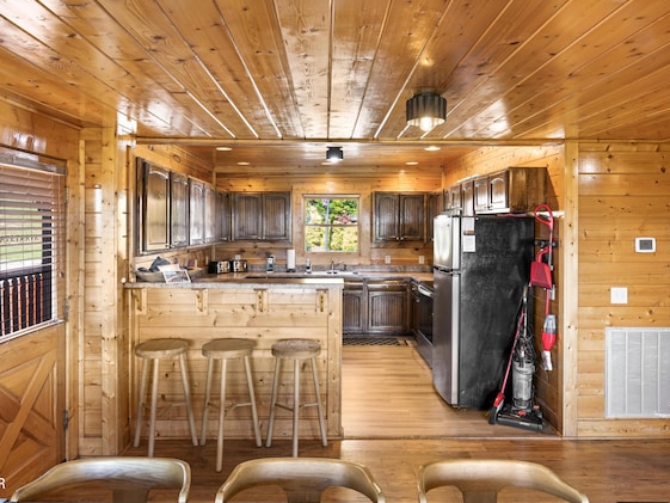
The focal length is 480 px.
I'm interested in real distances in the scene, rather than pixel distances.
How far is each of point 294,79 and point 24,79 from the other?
133cm

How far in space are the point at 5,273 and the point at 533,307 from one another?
3929mm

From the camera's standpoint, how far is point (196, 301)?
3.73 m

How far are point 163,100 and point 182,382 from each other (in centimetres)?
214

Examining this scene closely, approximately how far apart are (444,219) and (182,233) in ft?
8.58

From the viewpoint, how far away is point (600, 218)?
3776 mm

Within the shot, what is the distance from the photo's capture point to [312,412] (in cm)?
376

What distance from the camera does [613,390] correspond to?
3800 mm

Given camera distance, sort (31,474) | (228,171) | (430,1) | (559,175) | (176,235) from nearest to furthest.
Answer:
(430,1)
(31,474)
(559,175)
(176,235)
(228,171)

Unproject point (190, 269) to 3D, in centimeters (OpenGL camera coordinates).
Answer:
(-173, -21, -574)

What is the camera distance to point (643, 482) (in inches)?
122

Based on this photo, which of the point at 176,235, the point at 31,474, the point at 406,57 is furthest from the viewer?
the point at 176,235

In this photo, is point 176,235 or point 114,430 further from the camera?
point 176,235

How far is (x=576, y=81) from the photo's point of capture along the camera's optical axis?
2.39 m

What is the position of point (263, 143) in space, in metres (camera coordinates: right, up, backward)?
(-0.59, 0.89, -3.96)

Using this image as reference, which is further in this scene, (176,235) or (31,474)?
(176,235)

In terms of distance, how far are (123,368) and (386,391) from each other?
2.45 m

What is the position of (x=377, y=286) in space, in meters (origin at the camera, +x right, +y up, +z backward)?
(0.60, -0.49, -6.75)

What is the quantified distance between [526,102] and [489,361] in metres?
2.36

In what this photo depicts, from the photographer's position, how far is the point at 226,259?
23.8 ft

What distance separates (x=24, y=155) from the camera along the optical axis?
2.80 metres

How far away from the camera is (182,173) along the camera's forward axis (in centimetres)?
510

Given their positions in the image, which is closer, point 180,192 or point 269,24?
point 269,24
